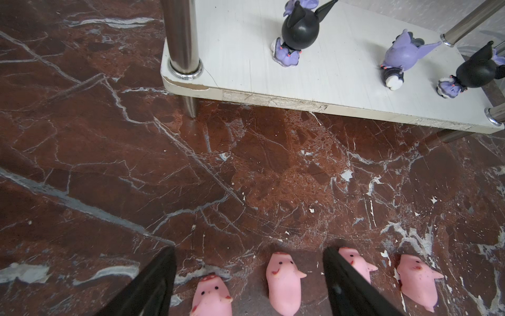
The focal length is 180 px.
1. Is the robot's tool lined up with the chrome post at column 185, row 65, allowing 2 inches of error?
no
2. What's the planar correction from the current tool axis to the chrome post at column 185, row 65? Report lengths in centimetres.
Shift 5.6 centimetres left and 8.5 centimetres up.
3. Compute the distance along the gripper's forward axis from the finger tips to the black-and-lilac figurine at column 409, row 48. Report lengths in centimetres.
Roughly 18.2 centimetres.
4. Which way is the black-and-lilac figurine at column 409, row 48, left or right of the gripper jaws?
Right, no doubt.
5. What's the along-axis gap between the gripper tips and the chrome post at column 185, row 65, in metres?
Roughly 0.104 metres.
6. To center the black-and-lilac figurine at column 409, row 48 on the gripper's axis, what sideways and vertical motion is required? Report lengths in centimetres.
It's 19.0 centimetres right and 10.1 centimetres up.
